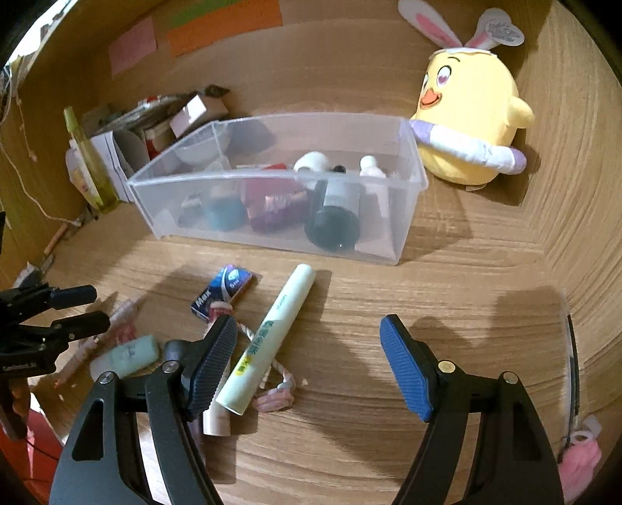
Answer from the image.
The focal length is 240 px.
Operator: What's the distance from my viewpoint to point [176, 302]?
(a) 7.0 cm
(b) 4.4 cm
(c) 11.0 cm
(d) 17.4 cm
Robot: (d) 17.4 cm
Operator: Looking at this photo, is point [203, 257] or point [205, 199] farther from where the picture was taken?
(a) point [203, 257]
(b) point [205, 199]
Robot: (a) point [203, 257]
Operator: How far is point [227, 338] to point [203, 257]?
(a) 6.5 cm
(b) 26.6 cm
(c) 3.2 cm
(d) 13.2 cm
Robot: (d) 13.2 cm
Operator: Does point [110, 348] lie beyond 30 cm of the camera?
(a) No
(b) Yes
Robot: (a) No
